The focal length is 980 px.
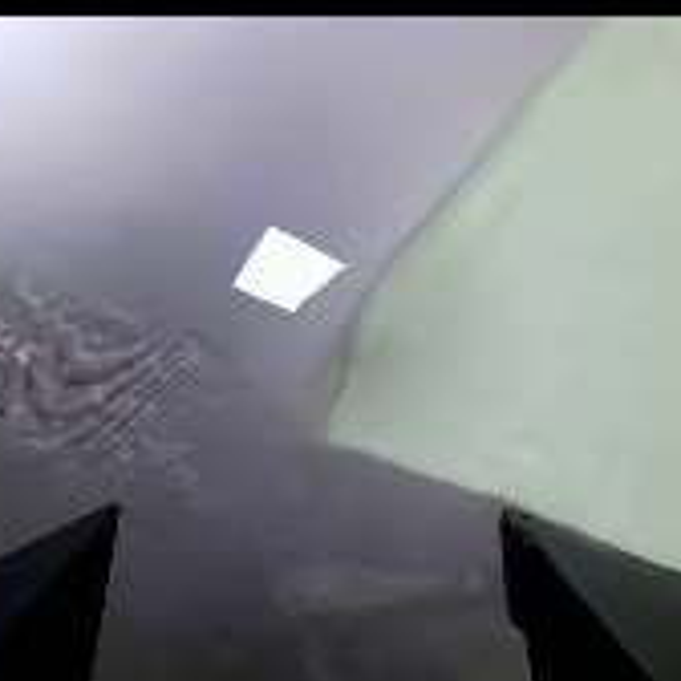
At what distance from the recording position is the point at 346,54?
0.695 feet

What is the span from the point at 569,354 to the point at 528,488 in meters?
0.049

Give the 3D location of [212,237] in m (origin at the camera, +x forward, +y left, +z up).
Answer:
(0.212, 0.028, 0.023)

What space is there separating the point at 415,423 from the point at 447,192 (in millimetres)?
69

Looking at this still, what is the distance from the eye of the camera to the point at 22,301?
191mm

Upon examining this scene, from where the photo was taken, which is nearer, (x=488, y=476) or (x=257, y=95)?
(x=257, y=95)

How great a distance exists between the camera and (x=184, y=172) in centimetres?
20.0

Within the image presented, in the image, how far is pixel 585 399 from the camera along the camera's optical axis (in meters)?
0.322

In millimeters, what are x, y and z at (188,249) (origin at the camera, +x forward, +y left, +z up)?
(210, 33, 20)

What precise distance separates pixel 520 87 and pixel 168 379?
114 millimetres

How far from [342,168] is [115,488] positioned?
0.302ft

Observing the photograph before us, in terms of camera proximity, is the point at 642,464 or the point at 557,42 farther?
the point at 642,464

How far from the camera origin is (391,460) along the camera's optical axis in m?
0.283

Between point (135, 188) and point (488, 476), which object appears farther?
point (488, 476)

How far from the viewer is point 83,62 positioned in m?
0.176

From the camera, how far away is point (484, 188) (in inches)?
10.11

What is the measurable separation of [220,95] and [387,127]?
0.154 ft

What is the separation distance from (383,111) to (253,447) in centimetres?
8.9

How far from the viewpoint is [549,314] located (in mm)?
295

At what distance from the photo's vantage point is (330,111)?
21.6cm

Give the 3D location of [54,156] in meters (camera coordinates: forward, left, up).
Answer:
(0.181, 0.053, 0.035)
